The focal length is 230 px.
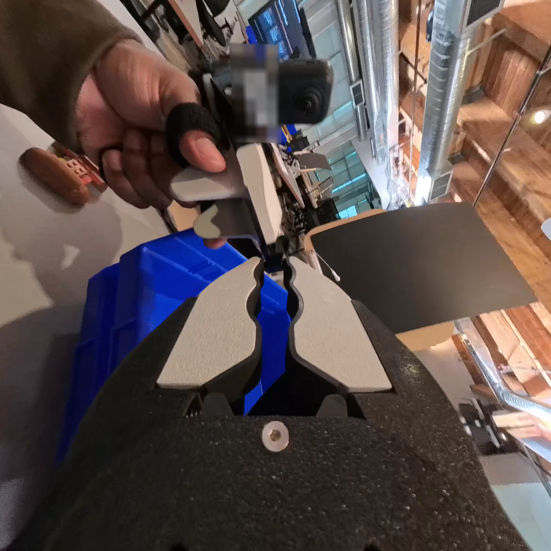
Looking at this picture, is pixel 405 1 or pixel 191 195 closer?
pixel 191 195

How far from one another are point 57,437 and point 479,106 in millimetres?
4914

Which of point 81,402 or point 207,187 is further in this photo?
point 81,402

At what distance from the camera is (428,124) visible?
126.64 inches

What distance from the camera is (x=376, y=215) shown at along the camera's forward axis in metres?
0.579

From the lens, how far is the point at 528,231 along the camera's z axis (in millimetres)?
3472

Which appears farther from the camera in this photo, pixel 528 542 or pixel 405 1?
pixel 528 542

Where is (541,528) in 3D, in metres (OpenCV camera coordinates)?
(5.246, 4.985, 4.561)

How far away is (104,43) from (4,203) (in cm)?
17.1

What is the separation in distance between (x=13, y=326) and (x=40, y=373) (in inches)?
1.69

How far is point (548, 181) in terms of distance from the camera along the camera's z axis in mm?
2601

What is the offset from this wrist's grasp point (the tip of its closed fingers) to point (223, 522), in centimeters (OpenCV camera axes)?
(-0.8, 5.0, -10.5)

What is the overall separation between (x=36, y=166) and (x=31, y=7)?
14.9 centimetres

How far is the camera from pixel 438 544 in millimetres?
38

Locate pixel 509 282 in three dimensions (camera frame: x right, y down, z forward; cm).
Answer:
(51.3, 1.5, 50.6)

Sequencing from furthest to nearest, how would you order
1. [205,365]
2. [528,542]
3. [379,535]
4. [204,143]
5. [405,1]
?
[528,542], [405,1], [204,143], [205,365], [379,535]

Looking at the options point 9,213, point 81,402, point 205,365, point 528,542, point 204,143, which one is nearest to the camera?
point 205,365

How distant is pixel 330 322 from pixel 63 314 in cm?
25.0

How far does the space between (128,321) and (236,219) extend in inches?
4.21

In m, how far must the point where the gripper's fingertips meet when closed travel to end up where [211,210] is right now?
0.076

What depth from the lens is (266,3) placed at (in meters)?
4.681

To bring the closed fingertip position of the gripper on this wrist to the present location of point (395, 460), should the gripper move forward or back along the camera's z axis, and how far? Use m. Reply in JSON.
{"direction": "back", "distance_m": 0.097}

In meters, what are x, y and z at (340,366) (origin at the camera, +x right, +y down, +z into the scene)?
(0.019, 0.027, 0.069)

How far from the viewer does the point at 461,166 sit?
4258 mm

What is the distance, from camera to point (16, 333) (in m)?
0.181

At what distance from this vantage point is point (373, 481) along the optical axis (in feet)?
0.144

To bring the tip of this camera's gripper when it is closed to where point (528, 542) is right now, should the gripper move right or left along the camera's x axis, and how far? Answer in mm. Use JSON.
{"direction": "right", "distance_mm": 4944}
